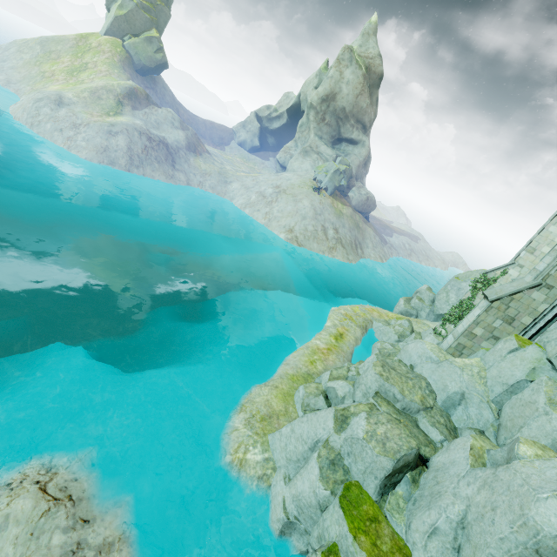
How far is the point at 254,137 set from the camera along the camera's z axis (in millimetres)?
61625

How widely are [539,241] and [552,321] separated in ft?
24.9

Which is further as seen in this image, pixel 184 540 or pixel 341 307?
pixel 341 307

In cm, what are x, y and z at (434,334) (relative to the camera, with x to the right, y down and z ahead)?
(1236, 444, 2203)

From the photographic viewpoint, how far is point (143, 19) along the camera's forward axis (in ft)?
161

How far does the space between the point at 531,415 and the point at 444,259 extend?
73663 mm

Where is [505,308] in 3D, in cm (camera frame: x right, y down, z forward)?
(1107, 147, 1360)

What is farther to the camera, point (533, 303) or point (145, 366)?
point (145, 366)

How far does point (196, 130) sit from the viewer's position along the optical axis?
59.4 metres

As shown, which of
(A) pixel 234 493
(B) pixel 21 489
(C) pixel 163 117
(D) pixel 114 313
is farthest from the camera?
(C) pixel 163 117

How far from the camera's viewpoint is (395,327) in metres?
24.1

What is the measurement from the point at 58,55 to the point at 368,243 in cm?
5980

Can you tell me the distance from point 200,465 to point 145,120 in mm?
43120

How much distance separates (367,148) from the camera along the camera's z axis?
50.7 meters

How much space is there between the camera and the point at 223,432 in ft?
40.3

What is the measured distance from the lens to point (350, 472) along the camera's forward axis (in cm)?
944

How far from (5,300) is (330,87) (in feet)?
169

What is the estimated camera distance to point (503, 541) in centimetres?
645

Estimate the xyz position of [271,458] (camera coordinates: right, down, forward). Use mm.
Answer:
(-309, 7517, 11648)

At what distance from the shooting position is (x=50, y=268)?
24.8m

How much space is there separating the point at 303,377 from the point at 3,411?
12982mm

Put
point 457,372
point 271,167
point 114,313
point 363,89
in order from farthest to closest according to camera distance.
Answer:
point 271,167
point 363,89
point 114,313
point 457,372
